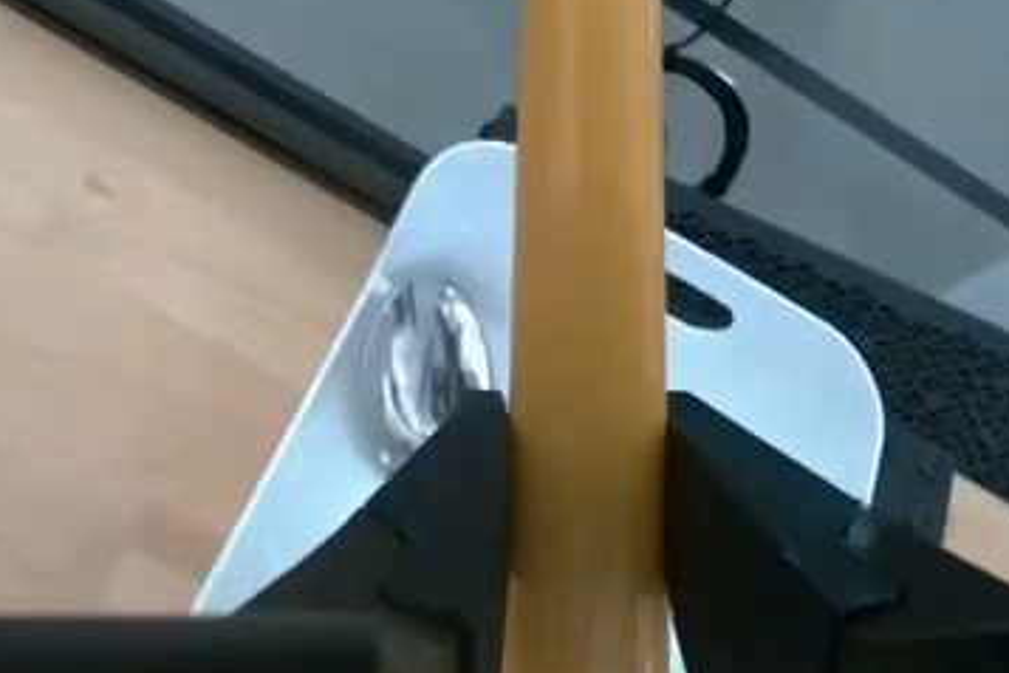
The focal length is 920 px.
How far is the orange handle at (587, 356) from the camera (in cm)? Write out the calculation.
Real size: about 1.5 cm
Edge pixels: (512, 356), (662, 356)
Size in the image = 662 - 512 = 150 px
Depth = focal length * real size / size in the image = 920 * 1.5 / 150 = 9.2 cm
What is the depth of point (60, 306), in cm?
26.0
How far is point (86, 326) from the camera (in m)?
0.260
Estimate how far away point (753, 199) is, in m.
1.585
